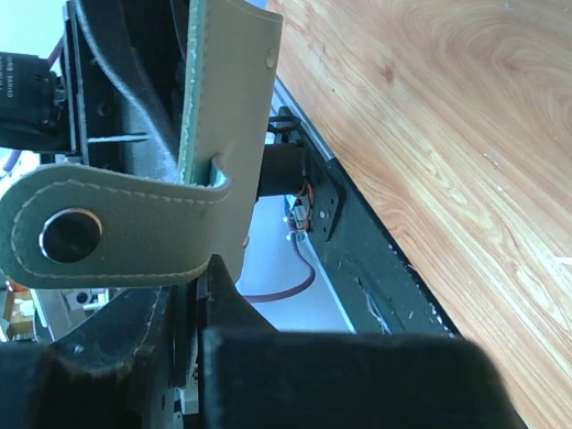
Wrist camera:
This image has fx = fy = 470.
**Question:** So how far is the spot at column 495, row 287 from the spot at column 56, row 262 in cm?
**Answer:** 30.0

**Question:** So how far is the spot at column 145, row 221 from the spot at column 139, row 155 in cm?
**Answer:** 12.2

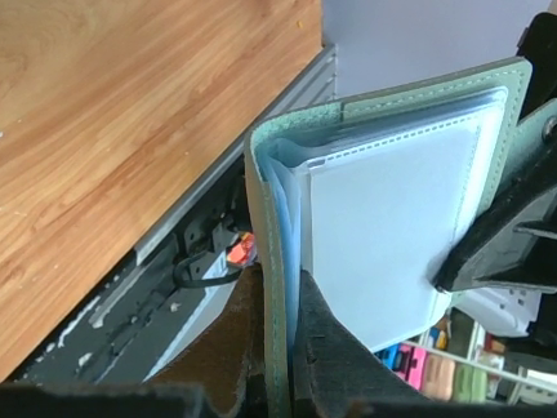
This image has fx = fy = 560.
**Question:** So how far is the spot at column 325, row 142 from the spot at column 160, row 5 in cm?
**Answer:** 29.9

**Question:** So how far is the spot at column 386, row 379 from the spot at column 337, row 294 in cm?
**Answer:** 9.1

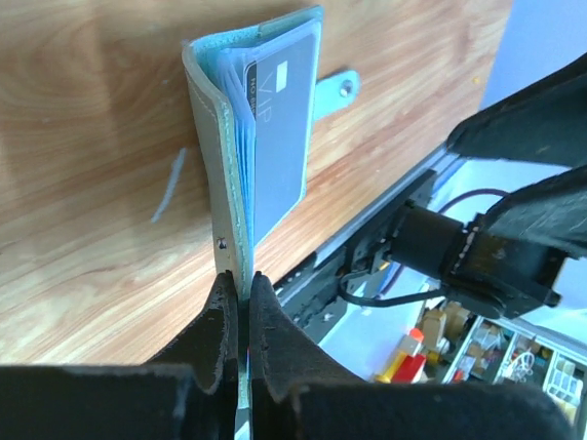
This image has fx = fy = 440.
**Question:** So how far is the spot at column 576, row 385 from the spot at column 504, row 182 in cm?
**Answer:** 489.3

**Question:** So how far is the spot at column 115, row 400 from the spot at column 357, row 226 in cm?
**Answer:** 37.8

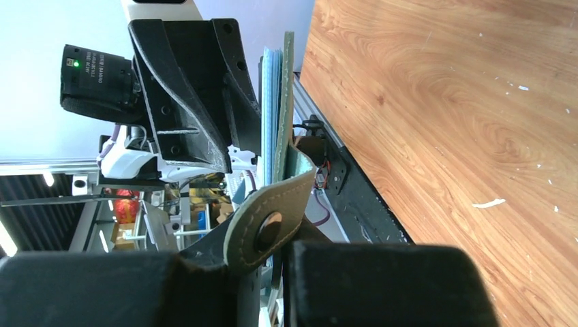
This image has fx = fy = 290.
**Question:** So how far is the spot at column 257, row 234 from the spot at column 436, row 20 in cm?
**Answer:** 35.7

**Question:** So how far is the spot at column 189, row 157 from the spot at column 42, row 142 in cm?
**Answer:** 77.3

